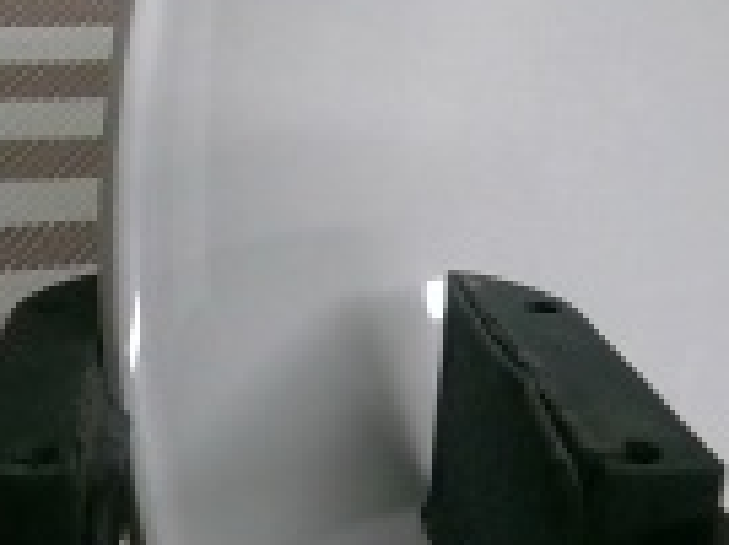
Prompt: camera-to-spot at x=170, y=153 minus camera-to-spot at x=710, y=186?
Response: -6.1 centimeters

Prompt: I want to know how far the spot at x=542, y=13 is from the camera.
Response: 13.2 centimeters

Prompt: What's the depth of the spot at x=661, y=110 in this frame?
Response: 14.8 centimeters

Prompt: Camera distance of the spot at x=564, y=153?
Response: 13.5 centimeters

